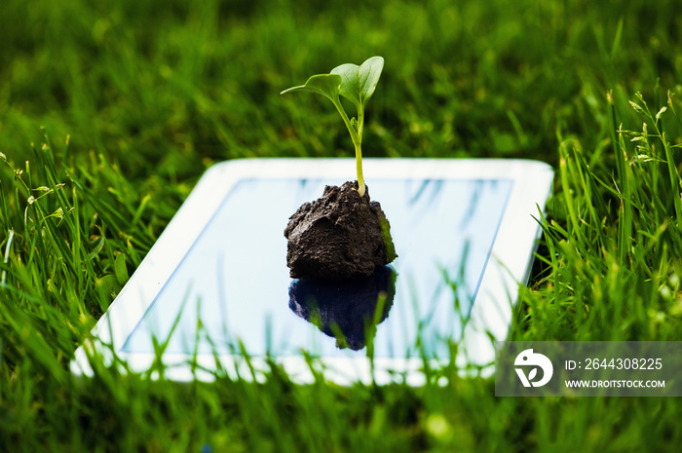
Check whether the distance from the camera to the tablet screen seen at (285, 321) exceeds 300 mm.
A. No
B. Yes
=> B.
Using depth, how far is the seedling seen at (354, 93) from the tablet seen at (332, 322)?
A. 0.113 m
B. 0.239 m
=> A.
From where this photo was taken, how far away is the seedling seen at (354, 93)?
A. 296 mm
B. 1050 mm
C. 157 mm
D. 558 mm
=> D.
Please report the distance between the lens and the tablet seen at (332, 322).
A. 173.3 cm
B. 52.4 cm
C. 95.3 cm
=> B.
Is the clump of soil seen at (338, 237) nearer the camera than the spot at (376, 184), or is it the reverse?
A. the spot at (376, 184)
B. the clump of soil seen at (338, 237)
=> B.
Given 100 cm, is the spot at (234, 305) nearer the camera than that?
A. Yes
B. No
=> A.
